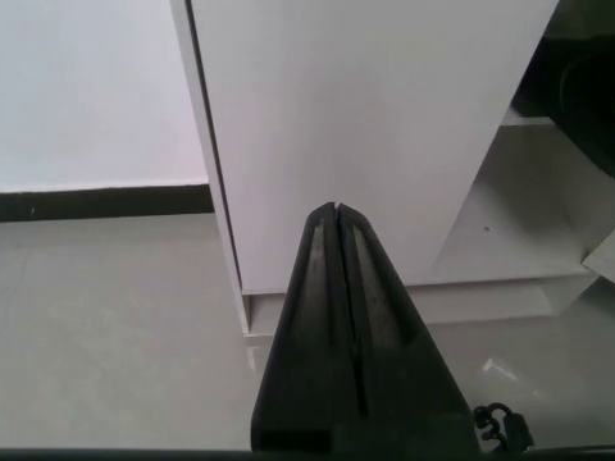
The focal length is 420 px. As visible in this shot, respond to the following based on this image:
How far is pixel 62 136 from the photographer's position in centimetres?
53.2

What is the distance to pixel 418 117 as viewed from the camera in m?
0.290

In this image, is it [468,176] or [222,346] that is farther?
[222,346]

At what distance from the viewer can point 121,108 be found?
512mm

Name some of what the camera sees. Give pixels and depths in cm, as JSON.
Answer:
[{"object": "floor", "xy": [62, 334], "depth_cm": 52.6}]

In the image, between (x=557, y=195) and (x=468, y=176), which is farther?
(x=557, y=195)

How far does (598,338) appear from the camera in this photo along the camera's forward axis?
0.554 m

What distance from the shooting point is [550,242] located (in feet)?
1.564

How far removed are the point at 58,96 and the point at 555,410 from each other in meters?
0.703

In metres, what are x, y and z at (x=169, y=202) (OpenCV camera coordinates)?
(-0.208, -0.041, 0.623)

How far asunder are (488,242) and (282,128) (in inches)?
12.10

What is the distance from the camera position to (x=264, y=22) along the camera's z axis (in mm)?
231

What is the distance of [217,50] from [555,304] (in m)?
0.545

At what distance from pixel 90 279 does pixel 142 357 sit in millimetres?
147

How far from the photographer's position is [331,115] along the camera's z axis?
0.929 ft

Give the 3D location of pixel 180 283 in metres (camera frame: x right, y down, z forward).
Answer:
(-0.179, 0.074, 0.577)

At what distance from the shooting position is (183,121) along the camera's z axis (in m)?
0.532
